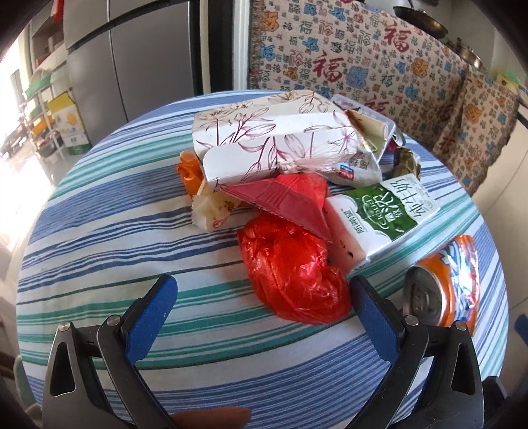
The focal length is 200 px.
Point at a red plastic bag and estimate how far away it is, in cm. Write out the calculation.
Position in the image: (284, 259)
Edges: (254, 290), (326, 252)
Size in pixels = √((326 - 254)² + (290 - 252)²) = 81 px
True size ≈ 4.2 cm
Depth = focal length × true size / size in pixels = 200 × 4.2 / 81 = 10.4 cm
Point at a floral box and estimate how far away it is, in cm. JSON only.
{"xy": [241, 142], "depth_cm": 10.7}
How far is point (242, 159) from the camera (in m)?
0.108
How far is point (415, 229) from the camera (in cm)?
10.5
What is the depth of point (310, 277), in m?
0.091
